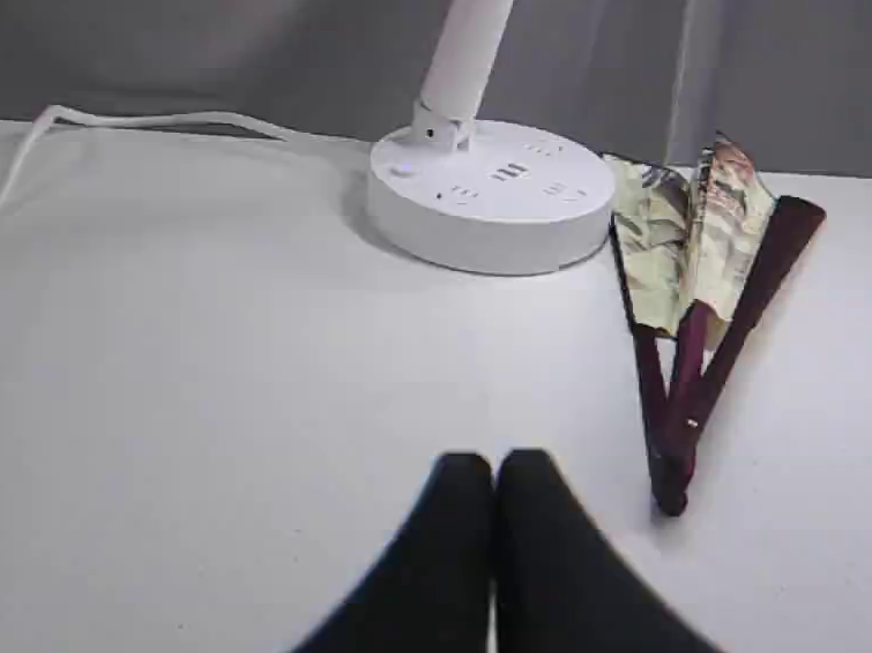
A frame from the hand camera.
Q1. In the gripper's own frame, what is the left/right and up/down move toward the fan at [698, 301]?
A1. 112 mm right and 124 mm down

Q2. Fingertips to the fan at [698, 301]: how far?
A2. 421 mm

